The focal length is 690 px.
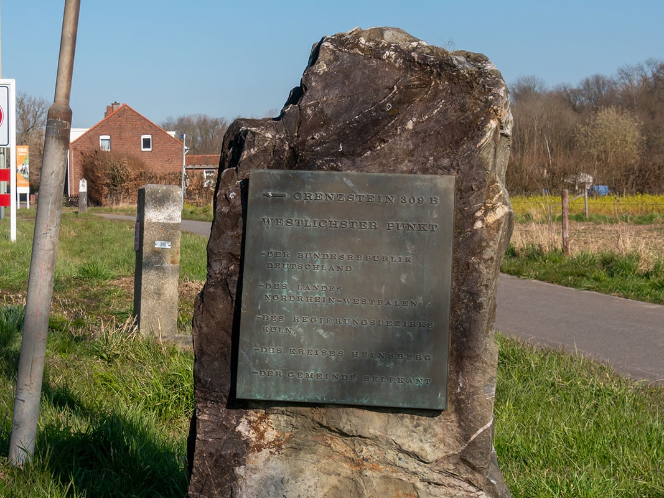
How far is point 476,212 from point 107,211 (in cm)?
3636

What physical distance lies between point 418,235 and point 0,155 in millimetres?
23400

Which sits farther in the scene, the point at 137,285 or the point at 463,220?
the point at 137,285

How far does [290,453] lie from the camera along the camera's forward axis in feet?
9.17

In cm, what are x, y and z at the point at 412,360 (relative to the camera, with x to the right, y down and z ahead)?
(32, 44, 275)

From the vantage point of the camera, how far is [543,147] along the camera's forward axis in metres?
32.8

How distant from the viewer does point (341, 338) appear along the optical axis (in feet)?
9.10

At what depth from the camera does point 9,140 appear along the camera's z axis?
39.6 feet

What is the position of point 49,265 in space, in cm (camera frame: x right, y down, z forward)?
(-140, 8, 339)

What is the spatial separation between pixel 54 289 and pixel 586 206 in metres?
16.4

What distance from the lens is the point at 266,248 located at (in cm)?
278

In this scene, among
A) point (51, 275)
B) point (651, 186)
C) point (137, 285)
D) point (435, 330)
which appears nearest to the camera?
point (435, 330)

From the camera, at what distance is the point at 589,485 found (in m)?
3.26

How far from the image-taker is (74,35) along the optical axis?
336cm

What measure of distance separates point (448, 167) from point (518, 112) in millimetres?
45386

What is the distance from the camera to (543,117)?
43.3 m

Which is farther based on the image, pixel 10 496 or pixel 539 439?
pixel 539 439

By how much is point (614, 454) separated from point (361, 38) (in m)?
2.51

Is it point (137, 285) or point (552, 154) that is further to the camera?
point (552, 154)

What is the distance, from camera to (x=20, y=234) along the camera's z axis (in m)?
15.1

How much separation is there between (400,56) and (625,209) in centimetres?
2371

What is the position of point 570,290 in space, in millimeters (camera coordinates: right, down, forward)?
(3409, 590, 9937)

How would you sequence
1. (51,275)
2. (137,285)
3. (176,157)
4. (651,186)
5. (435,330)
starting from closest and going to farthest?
(435,330), (51,275), (137,285), (651,186), (176,157)
